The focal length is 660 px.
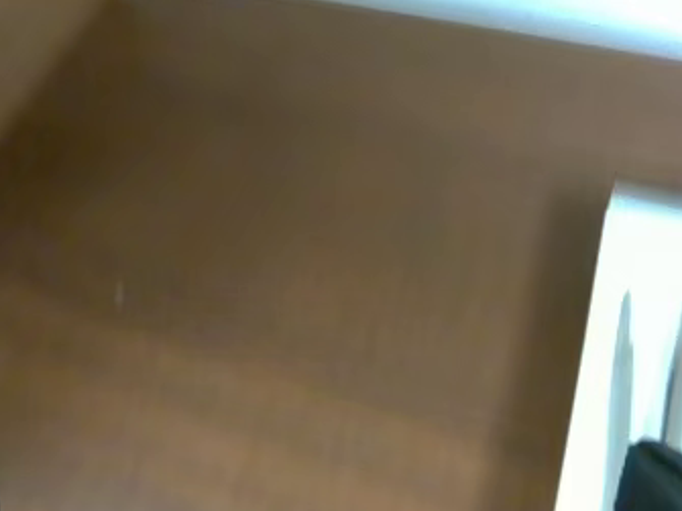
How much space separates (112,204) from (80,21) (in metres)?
0.26

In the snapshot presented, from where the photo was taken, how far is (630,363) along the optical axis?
491mm

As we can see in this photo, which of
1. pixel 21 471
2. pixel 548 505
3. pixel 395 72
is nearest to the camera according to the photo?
pixel 548 505

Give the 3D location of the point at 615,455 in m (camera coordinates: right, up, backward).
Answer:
(0.187, -0.136, -0.460)

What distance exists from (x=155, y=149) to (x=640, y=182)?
0.44 m

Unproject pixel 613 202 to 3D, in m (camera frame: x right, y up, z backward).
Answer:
(0.221, 0.043, -0.547)

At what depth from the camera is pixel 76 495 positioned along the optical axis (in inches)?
18.58

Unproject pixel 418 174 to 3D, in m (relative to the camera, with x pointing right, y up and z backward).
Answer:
(0.068, 0.072, -0.590)

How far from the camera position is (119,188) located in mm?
608

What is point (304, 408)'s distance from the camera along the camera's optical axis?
493mm

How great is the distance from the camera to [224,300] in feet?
1.78

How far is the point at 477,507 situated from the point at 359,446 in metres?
0.09

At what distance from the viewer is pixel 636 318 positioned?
50.7 cm

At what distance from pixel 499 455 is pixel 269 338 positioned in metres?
0.19

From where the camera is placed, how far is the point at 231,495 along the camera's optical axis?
0.47 m

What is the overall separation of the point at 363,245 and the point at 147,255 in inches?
7.37

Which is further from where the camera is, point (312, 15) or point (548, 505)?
point (312, 15)

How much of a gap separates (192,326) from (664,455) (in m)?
0.47

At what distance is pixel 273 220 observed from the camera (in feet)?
1.89

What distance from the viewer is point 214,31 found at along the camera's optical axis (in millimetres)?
702

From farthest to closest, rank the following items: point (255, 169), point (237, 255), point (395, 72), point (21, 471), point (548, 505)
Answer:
point (395, 72) → point (255, 169) → point (237, 255) → point (21, 471) → point (548, 505)

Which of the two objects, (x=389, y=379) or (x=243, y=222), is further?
(x=243, y=222)

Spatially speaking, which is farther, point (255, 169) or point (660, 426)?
point (255, 169)
